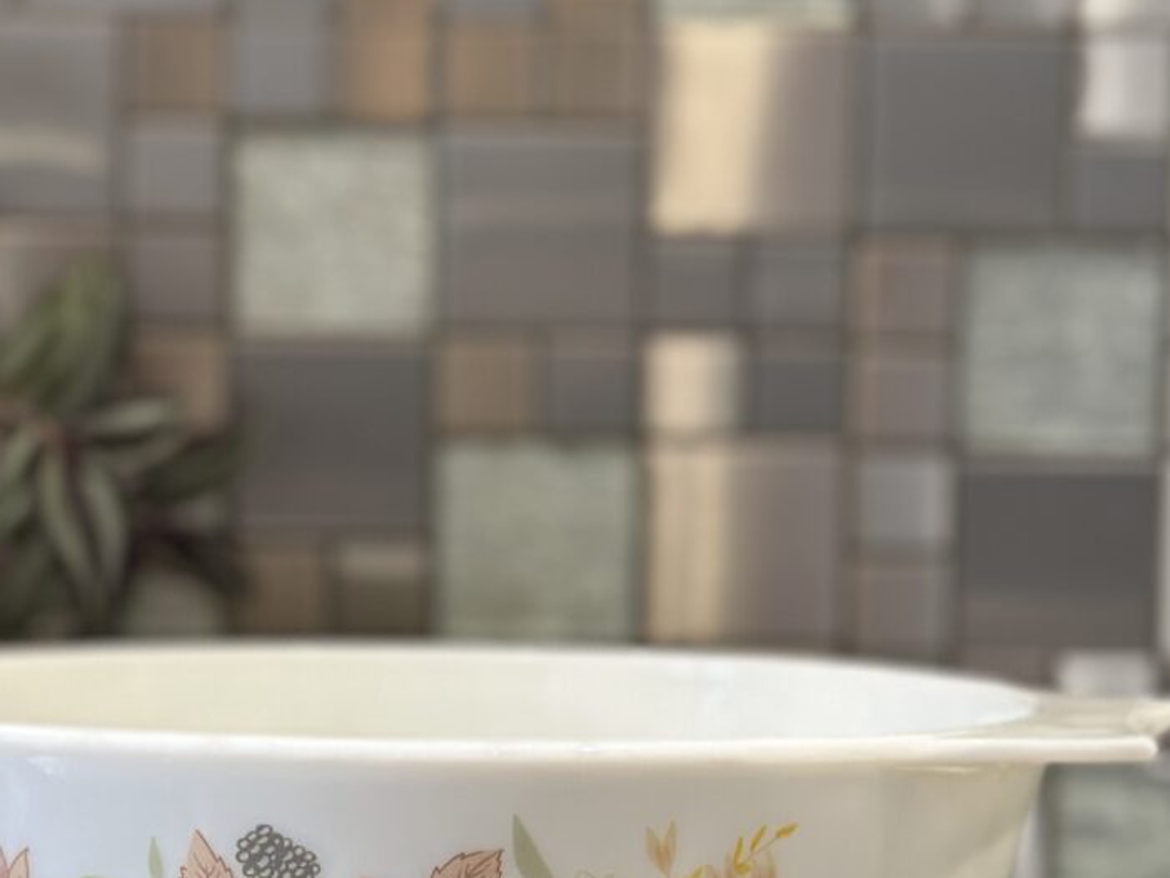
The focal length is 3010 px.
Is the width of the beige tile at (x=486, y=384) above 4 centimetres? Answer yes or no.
No
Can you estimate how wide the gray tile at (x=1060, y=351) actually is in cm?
4.9 centimetres
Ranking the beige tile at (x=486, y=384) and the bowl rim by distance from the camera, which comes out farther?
The beige tile
